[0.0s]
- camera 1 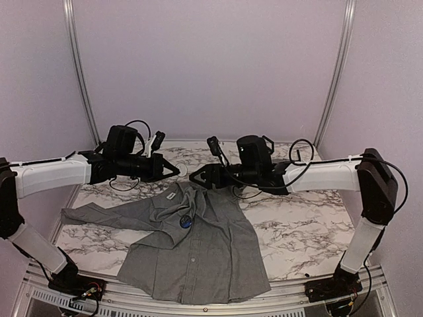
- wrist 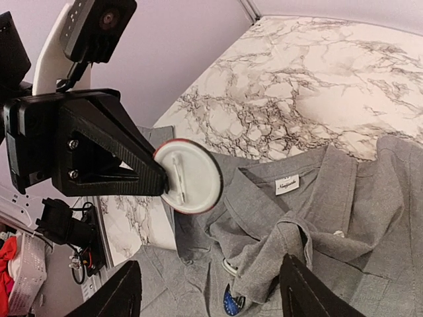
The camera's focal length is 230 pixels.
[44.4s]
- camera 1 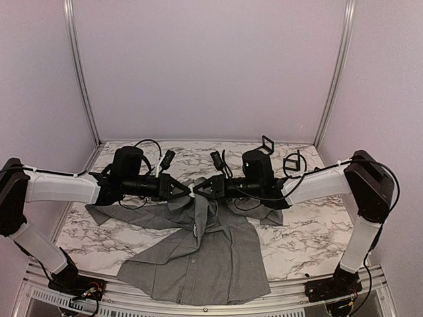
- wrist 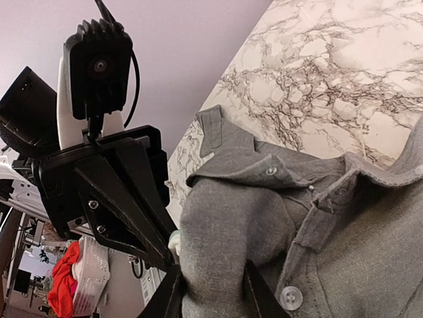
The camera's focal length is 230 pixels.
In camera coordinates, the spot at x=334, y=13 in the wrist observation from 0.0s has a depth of 392 mm.
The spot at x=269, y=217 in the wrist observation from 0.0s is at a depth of 255 mm.
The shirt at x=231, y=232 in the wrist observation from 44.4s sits 91 mm from the camera.
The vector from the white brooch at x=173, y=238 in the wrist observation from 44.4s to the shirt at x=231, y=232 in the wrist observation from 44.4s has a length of 27 mm.
